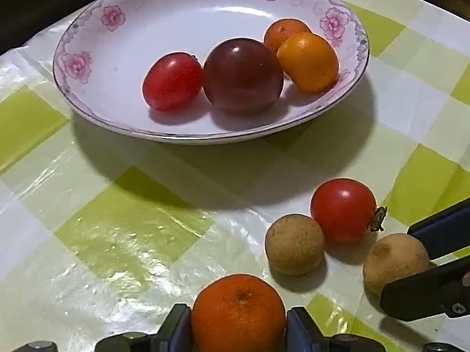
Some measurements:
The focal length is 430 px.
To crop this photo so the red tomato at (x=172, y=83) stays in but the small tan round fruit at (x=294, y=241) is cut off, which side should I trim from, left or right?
Right
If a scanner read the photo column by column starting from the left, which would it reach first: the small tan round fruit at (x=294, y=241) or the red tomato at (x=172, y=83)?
The red tomato
